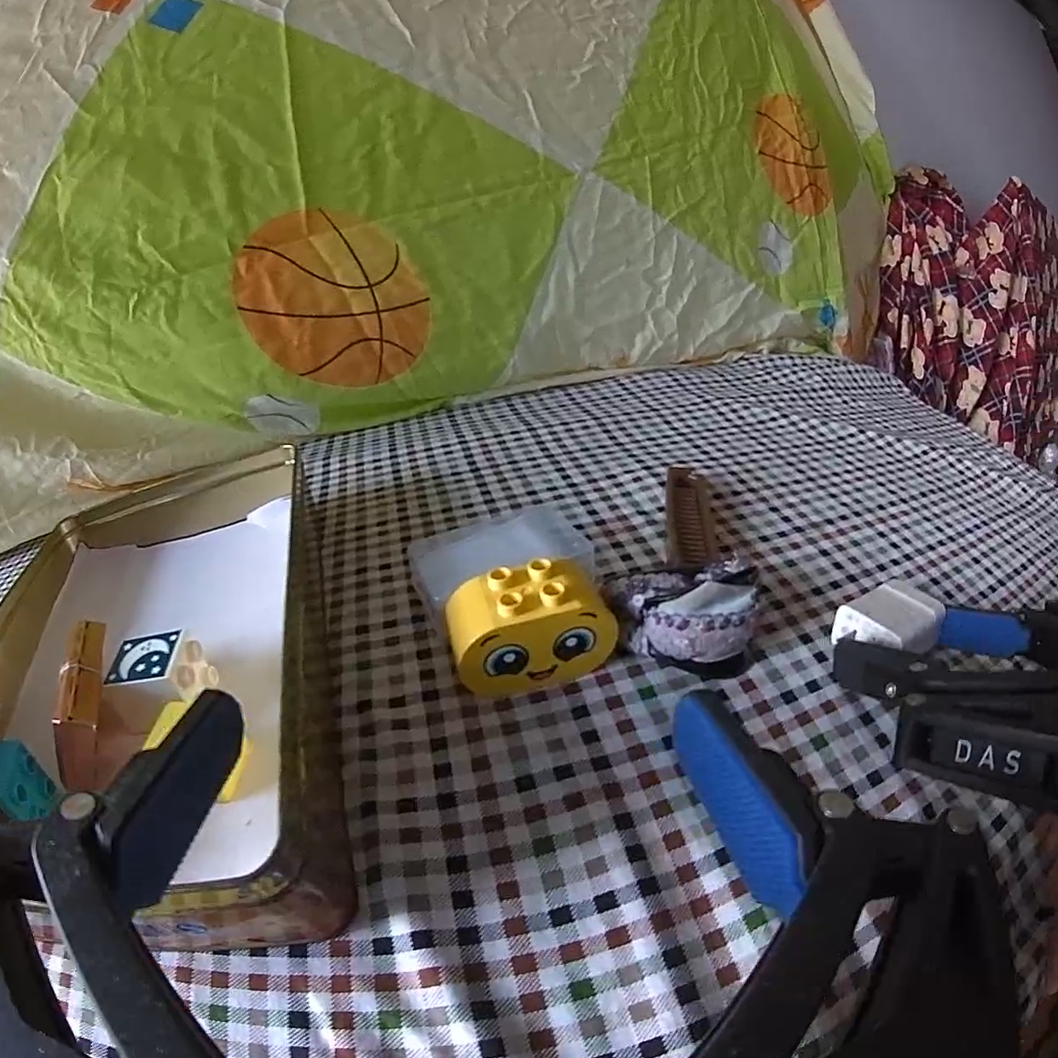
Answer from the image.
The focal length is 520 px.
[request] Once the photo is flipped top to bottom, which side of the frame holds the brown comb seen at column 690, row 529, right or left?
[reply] Right.
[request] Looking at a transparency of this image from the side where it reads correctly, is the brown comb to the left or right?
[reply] Right.
